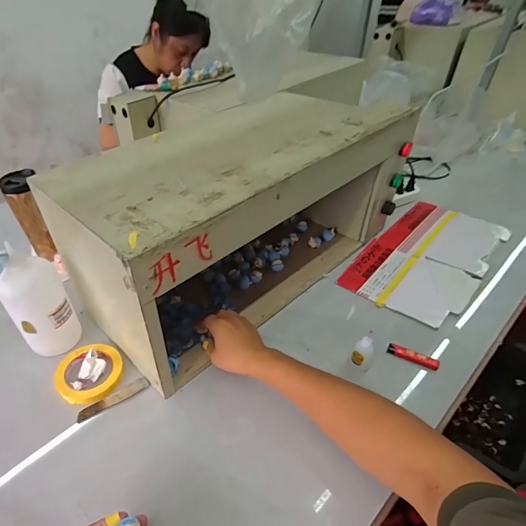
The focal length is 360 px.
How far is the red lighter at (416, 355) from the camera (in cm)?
60.2
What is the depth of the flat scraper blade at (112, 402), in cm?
57.4
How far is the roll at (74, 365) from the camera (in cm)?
60.7
